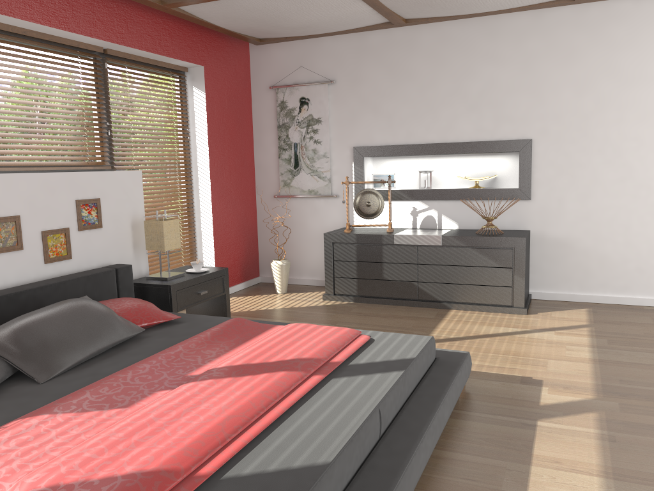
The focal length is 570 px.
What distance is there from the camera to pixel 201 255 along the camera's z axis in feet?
17.4

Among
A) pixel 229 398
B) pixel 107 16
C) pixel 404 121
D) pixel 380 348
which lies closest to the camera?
pixel 229 398

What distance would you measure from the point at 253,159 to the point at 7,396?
12.7 feet

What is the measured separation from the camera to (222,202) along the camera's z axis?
5.34 meters

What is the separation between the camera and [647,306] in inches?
180

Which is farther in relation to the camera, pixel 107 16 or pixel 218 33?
pixel 218 33

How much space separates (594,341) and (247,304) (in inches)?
110

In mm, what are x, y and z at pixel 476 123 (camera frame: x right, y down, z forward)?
(1297, -1064, 4925)

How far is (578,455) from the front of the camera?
7.51 feet

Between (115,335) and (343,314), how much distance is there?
83.0 inches

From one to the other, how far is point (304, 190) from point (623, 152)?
9.28 ft

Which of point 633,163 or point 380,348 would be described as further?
point 633,163

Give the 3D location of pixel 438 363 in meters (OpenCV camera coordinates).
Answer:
(0.56, 0.59, 2.86)

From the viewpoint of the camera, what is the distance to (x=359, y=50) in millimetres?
5250

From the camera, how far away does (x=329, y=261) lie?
16.6ft

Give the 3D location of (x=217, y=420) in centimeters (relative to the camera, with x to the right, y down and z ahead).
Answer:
(-36, 58, 188)

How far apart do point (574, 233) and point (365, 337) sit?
2722 mm

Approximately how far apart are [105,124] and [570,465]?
147 inches

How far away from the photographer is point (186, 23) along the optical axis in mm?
4766

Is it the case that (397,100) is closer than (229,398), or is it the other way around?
(229,398)

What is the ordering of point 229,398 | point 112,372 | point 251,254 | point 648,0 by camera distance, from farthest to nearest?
point 251,254 > point 648,0 > point 112,372 > point 229,398

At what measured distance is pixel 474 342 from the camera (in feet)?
12.4

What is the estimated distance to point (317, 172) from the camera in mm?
5567
